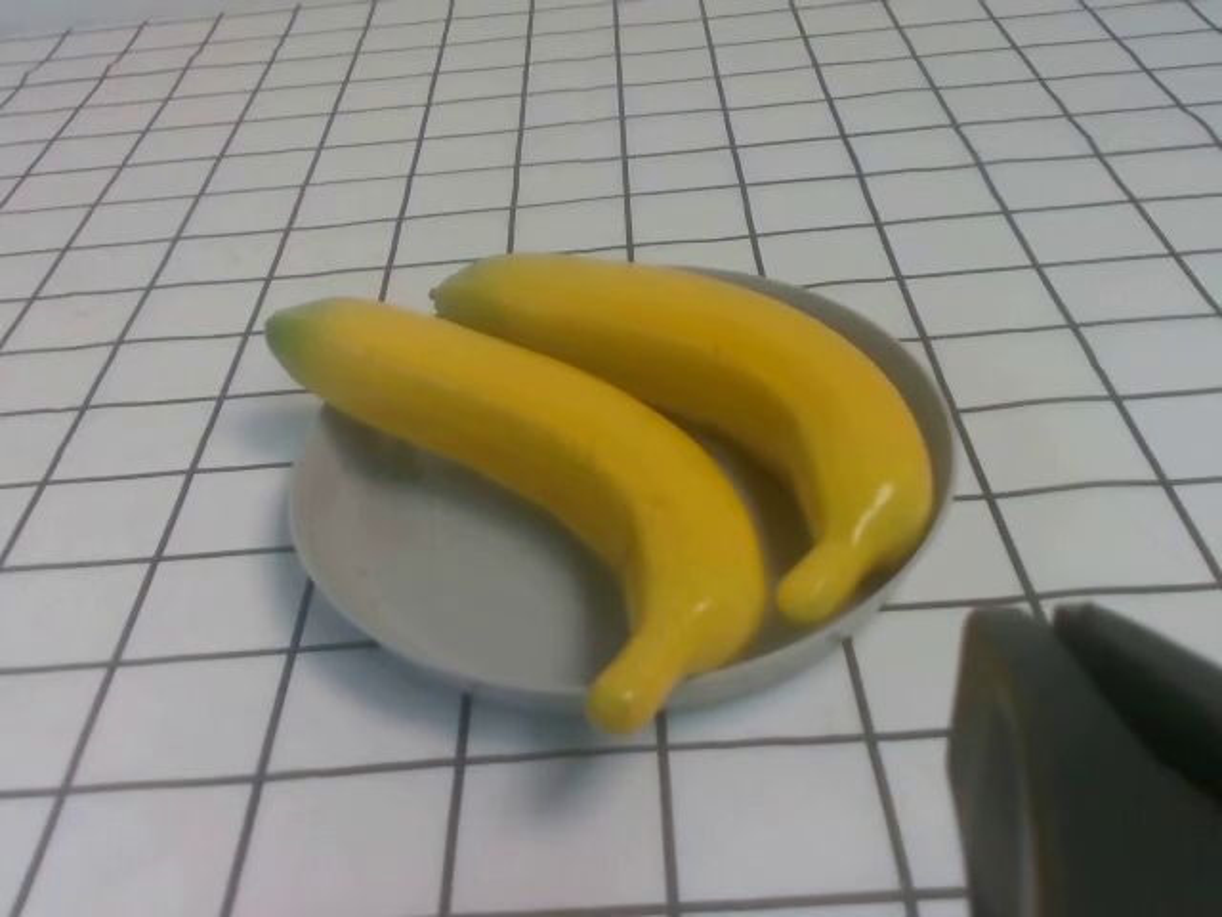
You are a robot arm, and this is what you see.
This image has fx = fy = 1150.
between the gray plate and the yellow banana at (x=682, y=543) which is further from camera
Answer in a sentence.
Checking the gray plate against the yellow banana at (x=682, y=543), the farther from the camera turns out to be the gray plate.

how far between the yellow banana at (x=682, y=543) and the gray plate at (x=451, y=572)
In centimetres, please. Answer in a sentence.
The yellow banana at (x=682, y=543) and the gray plate at (x=451, y=572) sit about 8.0 cm from each other.

